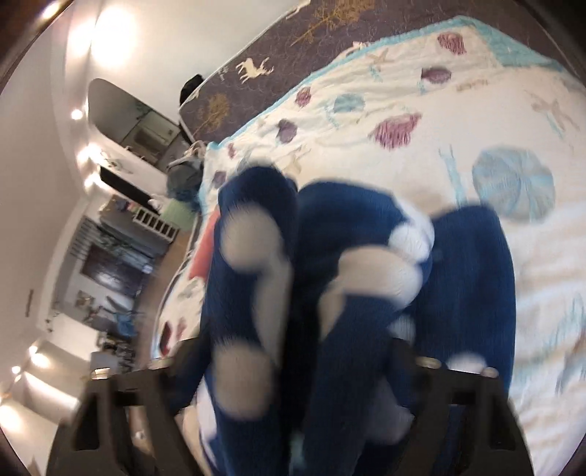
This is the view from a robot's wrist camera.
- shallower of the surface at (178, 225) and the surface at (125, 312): The surface at (178, 225)
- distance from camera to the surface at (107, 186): 283cm
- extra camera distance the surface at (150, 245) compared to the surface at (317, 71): 292cm
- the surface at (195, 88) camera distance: 101cm
